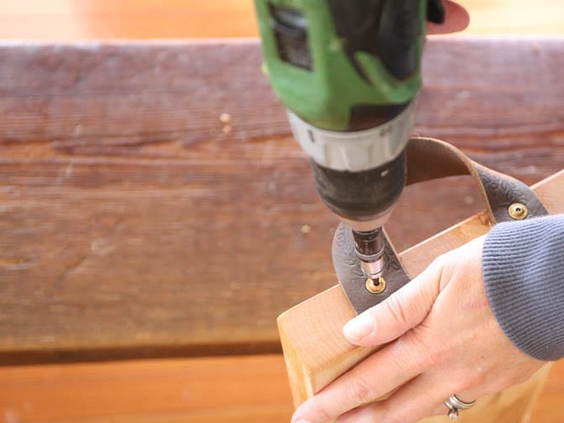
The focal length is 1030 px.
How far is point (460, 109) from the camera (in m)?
0.846
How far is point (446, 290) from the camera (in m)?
0.636
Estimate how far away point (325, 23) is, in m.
0.488
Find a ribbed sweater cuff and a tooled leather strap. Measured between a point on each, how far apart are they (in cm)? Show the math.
Ribbed sweater cuff: at (545, 285), depth ~ 61.9 cm
Tooled leather strap: at (421, 170), depth ~ 71.3 cm
Difference across the image ~ 10.7 cm
Depth difference = 71.3 - 61.9 = 9.4 cm
Total distance = sqrt(difference across the image**2 + depth difference**2) = sqrt(10.7**2 + 9.4**2) = 14.2 cm
